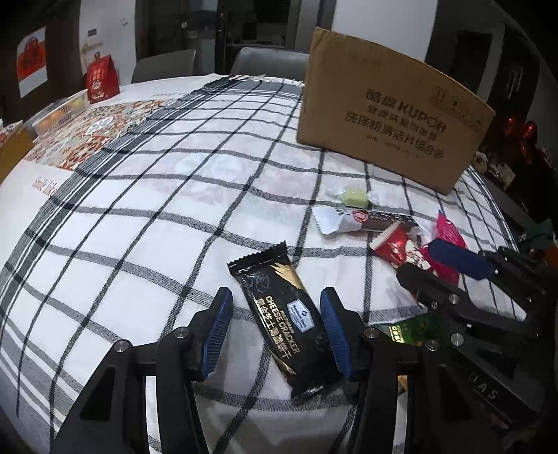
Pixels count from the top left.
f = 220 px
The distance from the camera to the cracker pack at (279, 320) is 4 inches.
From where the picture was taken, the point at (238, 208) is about 7 inches away.
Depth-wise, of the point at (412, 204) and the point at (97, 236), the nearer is the point at (97, 236).
